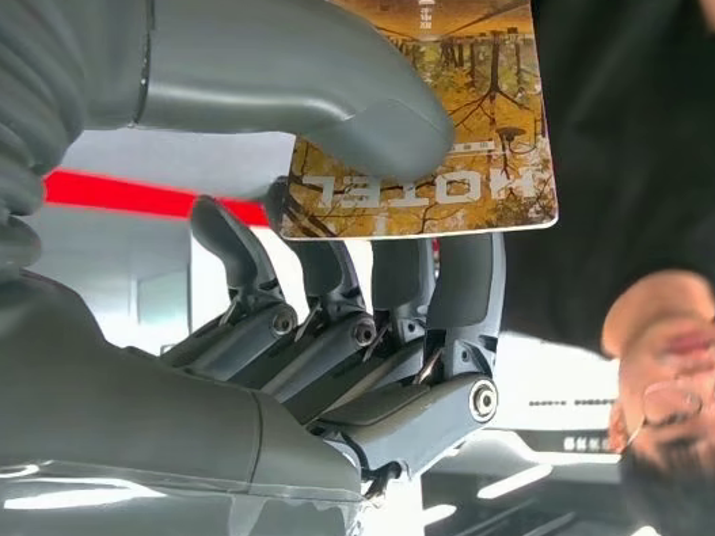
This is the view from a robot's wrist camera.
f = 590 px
please estimate depth for the surface at 704,208
[A] 244.7 cm
[B] 495.1 cm
[C] 59.8 cm
[D] 120.9 cm
C

Work out how far the surface at 692,194 is from the camera's viewpoint.
[A] 60.0 cm
[B] 111.8 cm
A

The surface at 641,240 is how far from the camera?
[A] 30.2 cm
[B] 61.0 cm
B

What's the distance from my viewpoint to the surface at 658,254?
[A] 28.2 cm
[B] 60.5 cm
B

Under 80 cm from the camera, the surface at 662,149?
[A] No
[B] Yes
B

